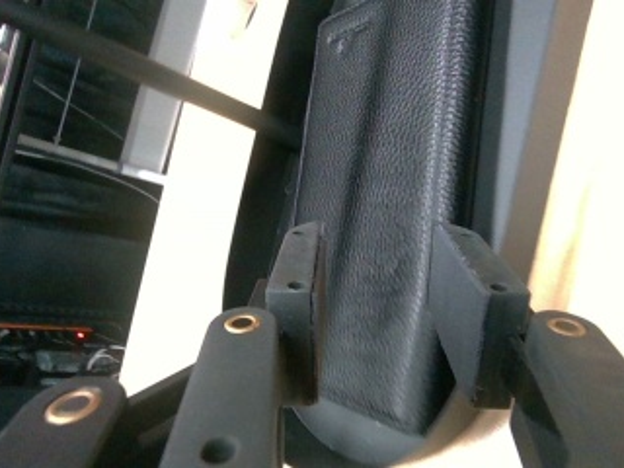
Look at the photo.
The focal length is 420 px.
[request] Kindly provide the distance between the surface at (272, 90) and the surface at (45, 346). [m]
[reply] 1.454 m
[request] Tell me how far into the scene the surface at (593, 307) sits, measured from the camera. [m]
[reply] 0.128 m
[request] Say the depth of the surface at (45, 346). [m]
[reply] 1.366 m
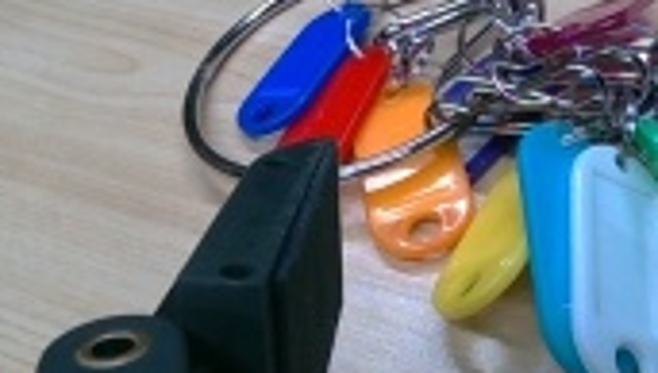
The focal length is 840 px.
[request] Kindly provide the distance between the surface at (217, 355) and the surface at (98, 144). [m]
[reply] 0.152 m
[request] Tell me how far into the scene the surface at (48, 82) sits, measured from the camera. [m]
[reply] 0.243 m
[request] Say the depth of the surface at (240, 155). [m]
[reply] 0.199 m
